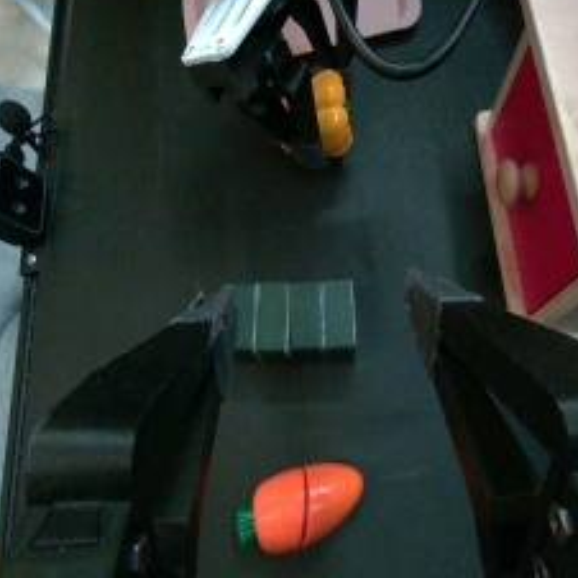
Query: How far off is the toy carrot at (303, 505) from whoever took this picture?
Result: 241 millimeters.
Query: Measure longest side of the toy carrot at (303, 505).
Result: 79 millimeters.
